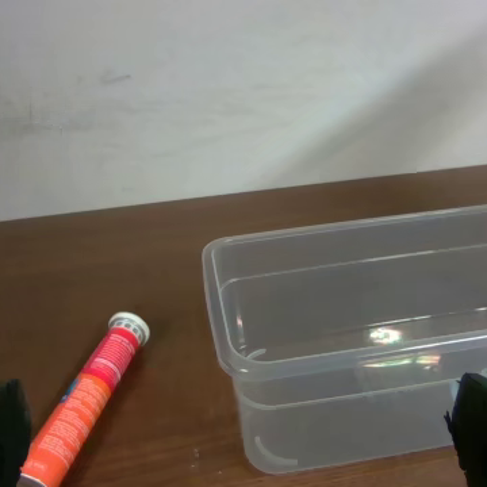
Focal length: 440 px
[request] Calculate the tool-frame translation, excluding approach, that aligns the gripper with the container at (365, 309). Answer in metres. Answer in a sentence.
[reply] In gripper coordinates, pointing the fingers straight at the container at (365, 309) calls for a shift of 0.099 metres right and 0.134 metres down.
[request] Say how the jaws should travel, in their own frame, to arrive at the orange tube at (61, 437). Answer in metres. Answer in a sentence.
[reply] Measured from the fingertips in the gripper frame, the orange tube at (61, 437) lies 0.111 metres left, 0.149 metres down and 0.115 metres forward.
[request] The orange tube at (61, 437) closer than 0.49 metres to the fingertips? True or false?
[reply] True.
